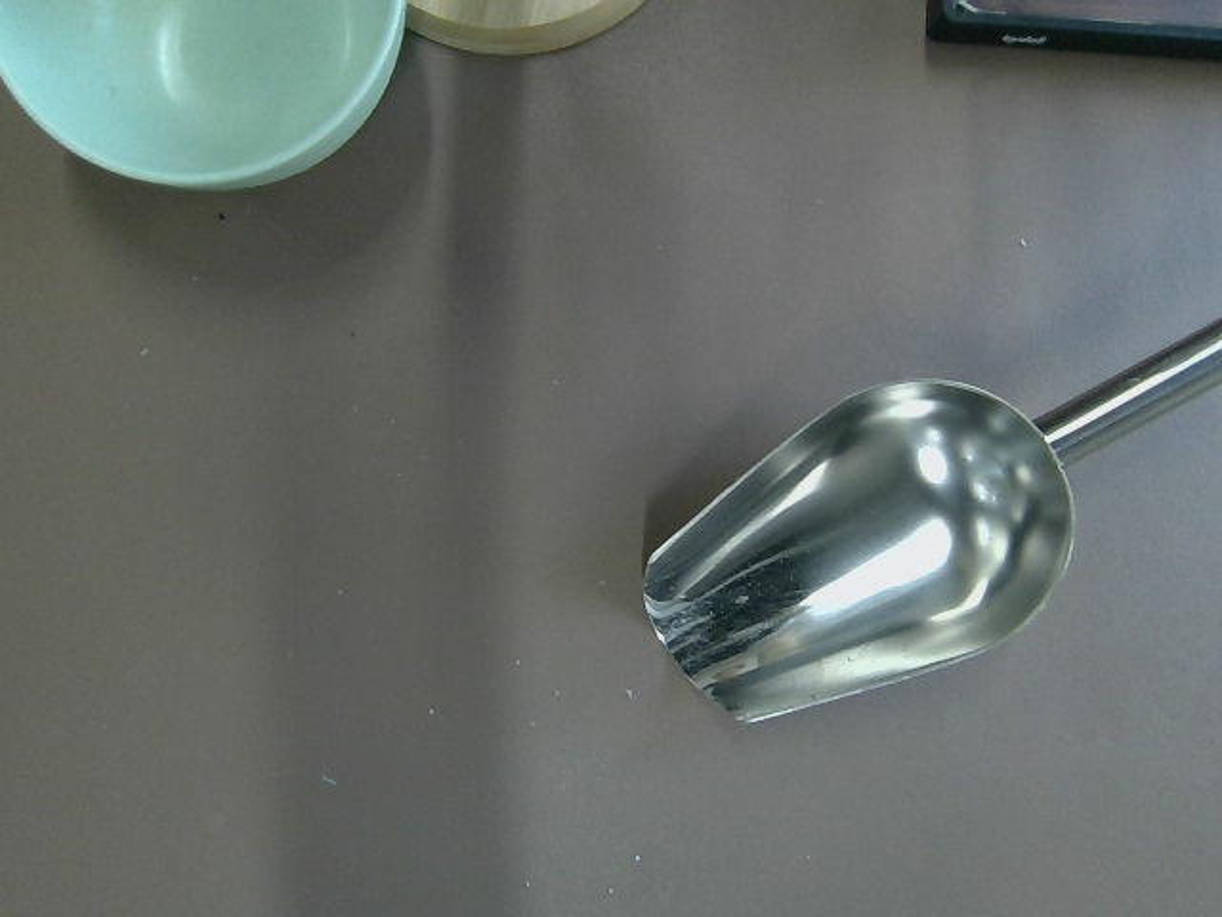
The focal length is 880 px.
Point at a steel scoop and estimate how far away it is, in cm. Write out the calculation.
Location: (871, 547)
Opposite edges: (904, 382), (994, 642)
Size in pixels = √((994 − 904)² + (642 − 382)²) = 275 px
True size ≈ 9.4 cm
Distance = focal length × true size / size in pixels = 880 × 9.4 / 275 = 30.1 cm
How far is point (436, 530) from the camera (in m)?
0.33
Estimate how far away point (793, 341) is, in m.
0.33
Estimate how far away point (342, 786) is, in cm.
33.5
